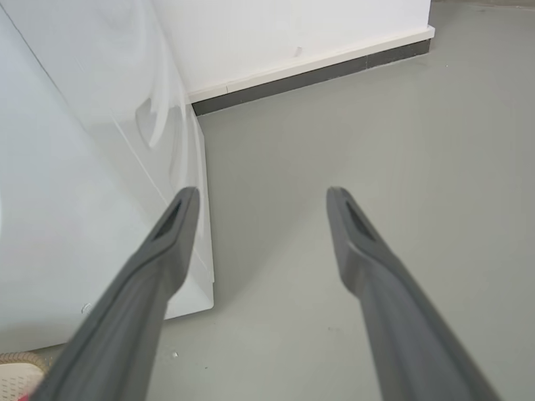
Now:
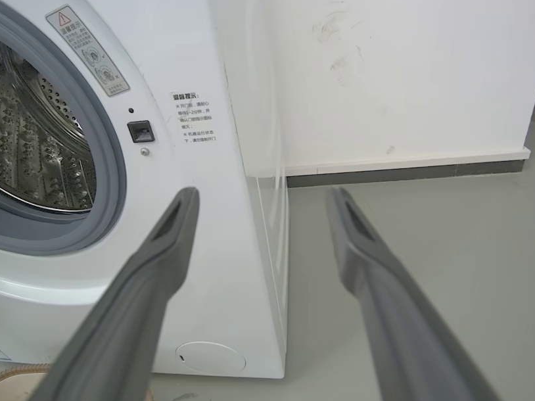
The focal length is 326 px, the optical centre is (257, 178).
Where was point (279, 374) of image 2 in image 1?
[208, 305]
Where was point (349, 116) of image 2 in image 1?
[245, 17]
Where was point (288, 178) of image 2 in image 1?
[195, 105]
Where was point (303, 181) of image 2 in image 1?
[213, 104]
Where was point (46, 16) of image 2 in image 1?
out of view
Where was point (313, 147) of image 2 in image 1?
[215, 63]
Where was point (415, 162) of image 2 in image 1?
[324, 61]
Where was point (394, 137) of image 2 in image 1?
[298, 36]
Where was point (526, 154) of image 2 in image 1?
[431, 33]
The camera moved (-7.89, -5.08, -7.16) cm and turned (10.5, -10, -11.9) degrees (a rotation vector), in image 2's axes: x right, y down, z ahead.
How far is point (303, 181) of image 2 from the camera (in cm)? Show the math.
Same point in image 1: (213, 104)
Lens distortion: small
Without the rotation = (213, 104) rotated by (-10.5, 10, 11.9) degrees = (280, 164)
Shift in x = 280 - 303 = -23 px
Pixels from centre = 280 - 257 = 23 px
Depth = (focal length * move right - pixels from centre * move ahead) / shift = (326 * (-7.89) - 23 * (-7.16)) / (-23) = (-2572.14 - (-164.68)) / (-23) = -2407.46 / (-23) = 104.7 cm
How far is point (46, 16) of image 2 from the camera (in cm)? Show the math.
Same point in image 1: out of view, so can't triangulate
Estimated depth ≈ 27.7 cm
